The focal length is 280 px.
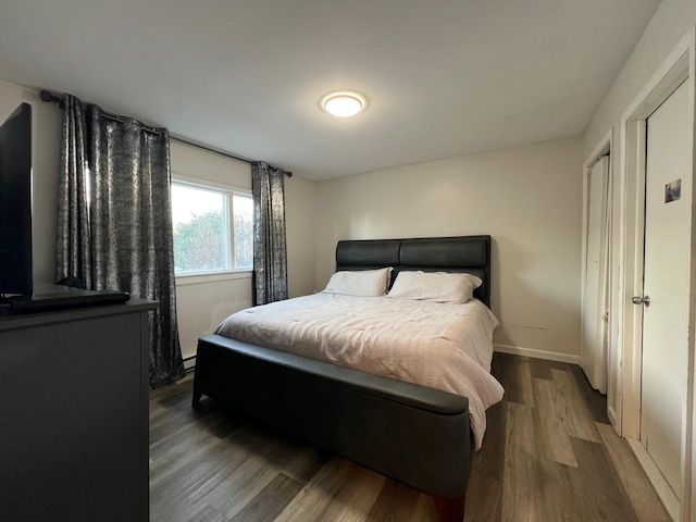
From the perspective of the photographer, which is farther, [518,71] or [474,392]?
[518,71]

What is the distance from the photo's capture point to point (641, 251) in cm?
166

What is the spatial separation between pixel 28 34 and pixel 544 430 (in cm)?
377

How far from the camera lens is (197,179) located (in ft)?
9.78

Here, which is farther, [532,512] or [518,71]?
[518,71]

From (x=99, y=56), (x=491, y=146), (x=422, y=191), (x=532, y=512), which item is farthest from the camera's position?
(x=422, y=191)

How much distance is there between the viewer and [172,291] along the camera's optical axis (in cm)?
265

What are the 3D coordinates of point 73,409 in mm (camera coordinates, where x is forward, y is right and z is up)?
(729, -712, -385)

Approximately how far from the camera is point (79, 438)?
0.73m

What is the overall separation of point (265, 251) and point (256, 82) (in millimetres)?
2056

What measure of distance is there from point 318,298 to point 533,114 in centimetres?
261

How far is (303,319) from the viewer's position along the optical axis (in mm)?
2104

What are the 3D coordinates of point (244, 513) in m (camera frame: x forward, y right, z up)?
(1.30, -0.48, -1.17)

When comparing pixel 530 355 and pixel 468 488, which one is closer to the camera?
pixel 468 488

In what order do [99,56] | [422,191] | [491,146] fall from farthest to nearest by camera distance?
[422,191]
[491,146]
[99,56]

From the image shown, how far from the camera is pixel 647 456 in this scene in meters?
1.55

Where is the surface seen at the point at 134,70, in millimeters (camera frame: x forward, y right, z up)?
(1766, -1343, 1199)

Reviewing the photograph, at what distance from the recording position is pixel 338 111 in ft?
7.00

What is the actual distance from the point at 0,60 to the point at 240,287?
2.46 m

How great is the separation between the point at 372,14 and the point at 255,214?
261 centimetres

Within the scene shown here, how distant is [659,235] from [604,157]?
40.2 inches

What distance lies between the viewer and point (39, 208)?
2041 millimetres

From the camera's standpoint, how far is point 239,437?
6.00 feet
